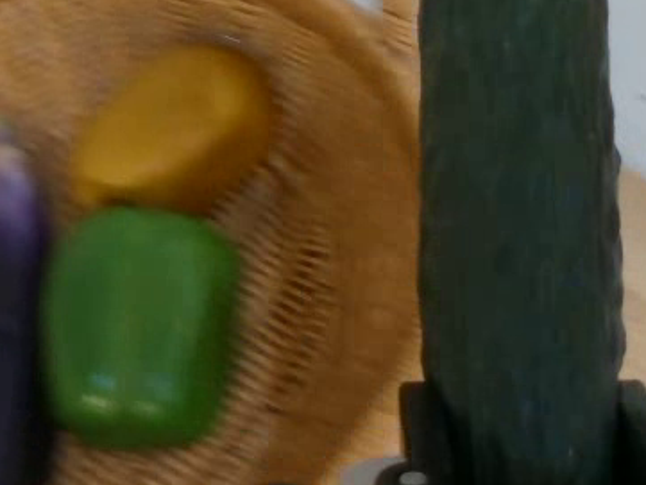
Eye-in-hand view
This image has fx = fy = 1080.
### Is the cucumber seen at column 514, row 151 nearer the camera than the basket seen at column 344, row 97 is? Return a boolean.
True

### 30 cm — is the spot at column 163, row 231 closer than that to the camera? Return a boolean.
False

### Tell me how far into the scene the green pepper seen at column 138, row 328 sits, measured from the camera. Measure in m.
0.364

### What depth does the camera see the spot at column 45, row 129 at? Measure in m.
0.457

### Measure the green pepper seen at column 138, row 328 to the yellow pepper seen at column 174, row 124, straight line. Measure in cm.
8.3

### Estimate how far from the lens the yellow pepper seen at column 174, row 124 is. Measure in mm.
402

